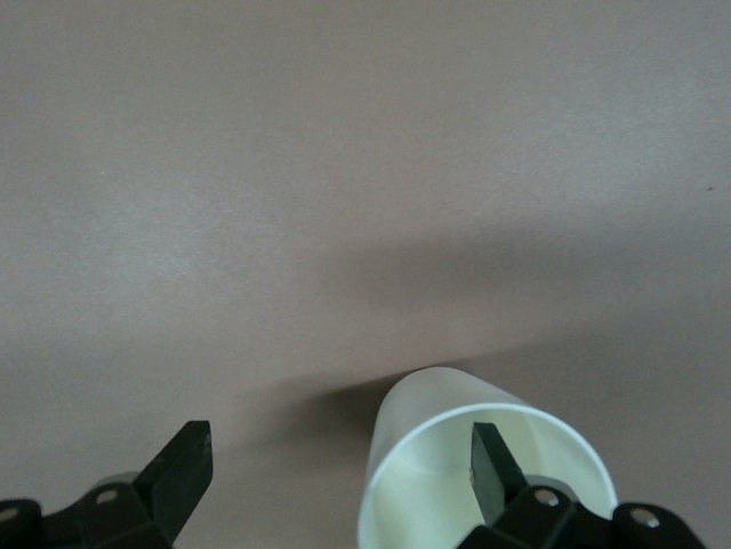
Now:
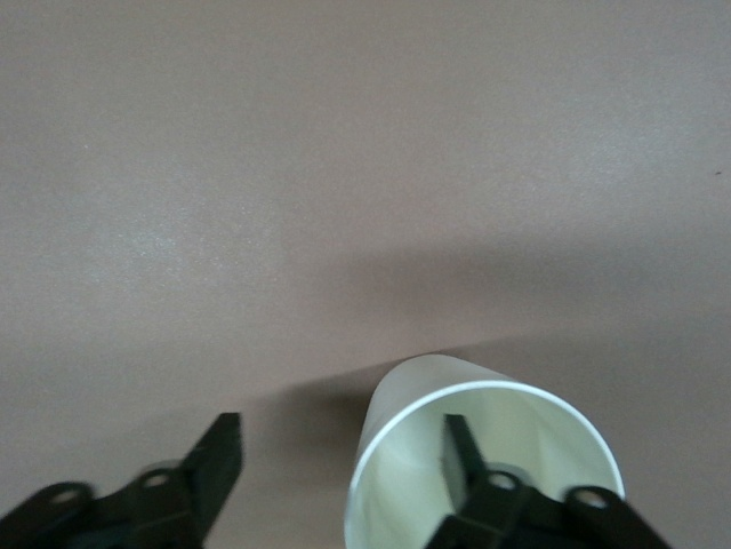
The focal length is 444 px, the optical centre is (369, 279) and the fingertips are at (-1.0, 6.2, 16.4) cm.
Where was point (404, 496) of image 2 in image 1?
[412, 503]
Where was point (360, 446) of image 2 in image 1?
[372, 457]
